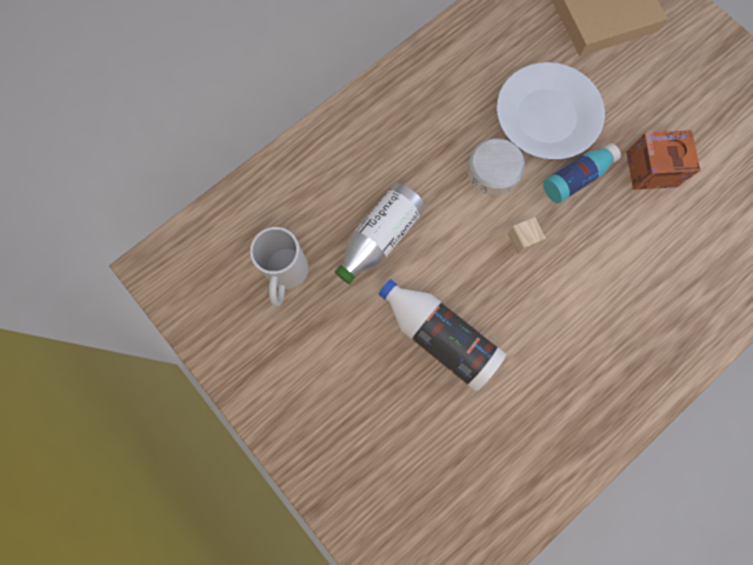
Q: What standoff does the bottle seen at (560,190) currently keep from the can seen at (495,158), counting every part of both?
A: 3.5 centimetres.
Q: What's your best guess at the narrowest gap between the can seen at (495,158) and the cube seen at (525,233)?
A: 6.1 centimetres.
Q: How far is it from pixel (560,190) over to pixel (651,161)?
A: 13.7 centimetres.
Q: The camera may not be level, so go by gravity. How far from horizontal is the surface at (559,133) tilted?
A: 1°.
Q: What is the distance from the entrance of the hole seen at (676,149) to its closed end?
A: 0.6 centimetres.
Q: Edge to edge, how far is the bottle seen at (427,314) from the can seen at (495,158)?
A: 19.3 centimetres.
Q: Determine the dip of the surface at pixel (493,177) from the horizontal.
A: 1°.
